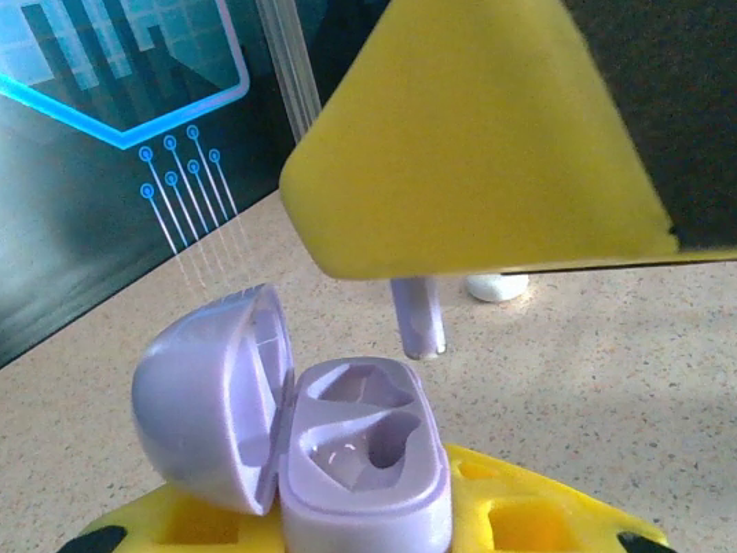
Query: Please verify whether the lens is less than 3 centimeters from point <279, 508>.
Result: no
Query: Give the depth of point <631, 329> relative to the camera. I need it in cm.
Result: Approximately 37.1 centimeters.
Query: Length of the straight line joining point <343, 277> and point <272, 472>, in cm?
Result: Approximately 2.6 centimeters.
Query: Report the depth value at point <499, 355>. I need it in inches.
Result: Point <499, 355> sits about 14.9 inches away.
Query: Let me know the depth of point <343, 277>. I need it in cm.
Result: The depth is 6.4 centimeters.
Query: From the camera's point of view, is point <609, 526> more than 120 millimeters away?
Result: no
